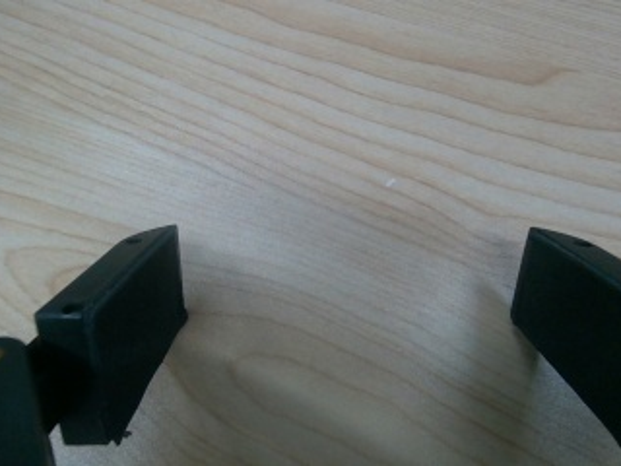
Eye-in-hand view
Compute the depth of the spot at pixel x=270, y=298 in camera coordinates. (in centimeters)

about 11.0 centimeters

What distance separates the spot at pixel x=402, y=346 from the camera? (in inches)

about 4.1 inches

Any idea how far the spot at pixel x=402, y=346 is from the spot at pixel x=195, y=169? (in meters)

about 0.077 meters

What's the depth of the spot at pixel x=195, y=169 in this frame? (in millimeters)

about 126 millimeters

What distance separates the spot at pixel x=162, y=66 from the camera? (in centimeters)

about 14.4 centimeters

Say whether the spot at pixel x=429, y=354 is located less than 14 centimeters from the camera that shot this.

yes

